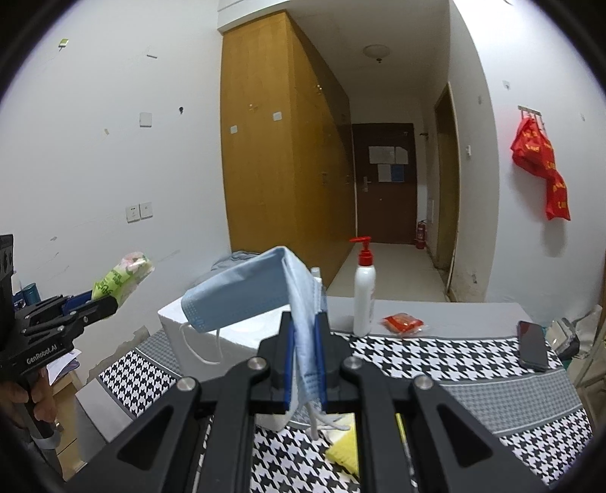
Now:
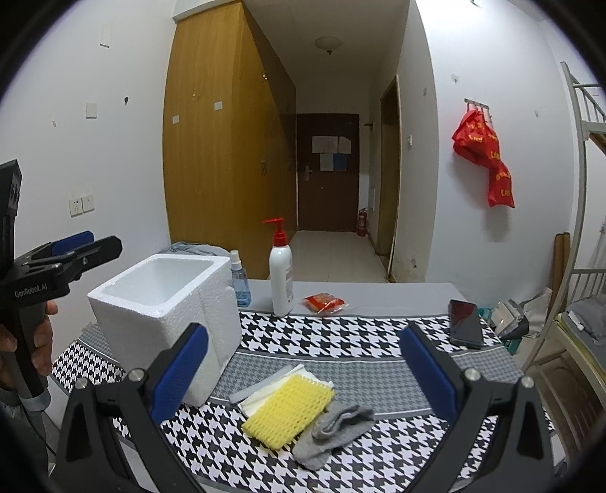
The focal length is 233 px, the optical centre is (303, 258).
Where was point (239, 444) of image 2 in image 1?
[320, 470]
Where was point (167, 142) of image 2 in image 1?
[226, 152]
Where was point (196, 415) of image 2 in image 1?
[273, 440]
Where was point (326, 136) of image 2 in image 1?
[382, 146]
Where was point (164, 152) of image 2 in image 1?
[223, 162]
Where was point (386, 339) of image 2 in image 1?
[463, 362]
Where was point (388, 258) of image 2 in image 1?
[447, 272]
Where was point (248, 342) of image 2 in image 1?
hidden
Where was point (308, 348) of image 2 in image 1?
[389, 370]
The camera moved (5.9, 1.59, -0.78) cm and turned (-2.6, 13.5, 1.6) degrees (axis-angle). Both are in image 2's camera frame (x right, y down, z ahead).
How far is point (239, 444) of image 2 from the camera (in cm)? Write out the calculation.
Same point in image 1: (320, 470)
Lens distortion: too large to triangulate
Estimated depth ≈ 20.8 cm
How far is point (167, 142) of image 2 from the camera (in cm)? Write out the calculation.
Same point in image 1: (226, 152)
Lens distortion: too large to triangulate
Estimated depth ≈ 133.9 cm
